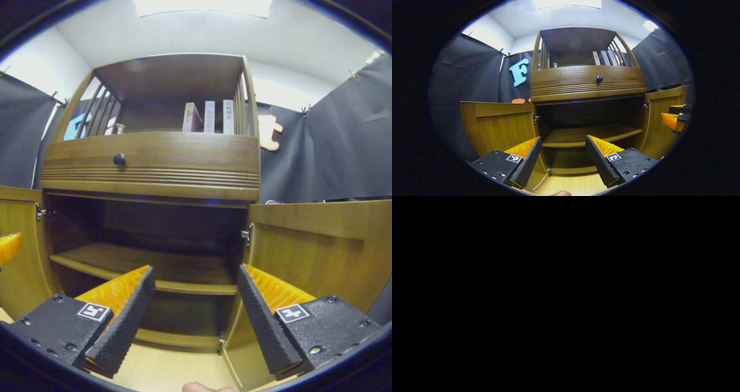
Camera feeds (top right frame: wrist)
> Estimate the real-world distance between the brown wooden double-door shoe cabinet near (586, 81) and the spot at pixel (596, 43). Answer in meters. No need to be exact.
0.54 meters.
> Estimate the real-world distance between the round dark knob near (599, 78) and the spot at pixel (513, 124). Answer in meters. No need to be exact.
0.32 meters.
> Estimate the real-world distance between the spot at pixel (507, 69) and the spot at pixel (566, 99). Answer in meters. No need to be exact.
0.86 meters.
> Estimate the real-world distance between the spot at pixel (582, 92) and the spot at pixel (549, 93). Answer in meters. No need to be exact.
0.12 meters.
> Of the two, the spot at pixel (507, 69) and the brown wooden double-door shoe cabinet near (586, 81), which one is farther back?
The spot at pixel (507, 69).
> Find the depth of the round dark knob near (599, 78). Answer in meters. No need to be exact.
0.29 meters.
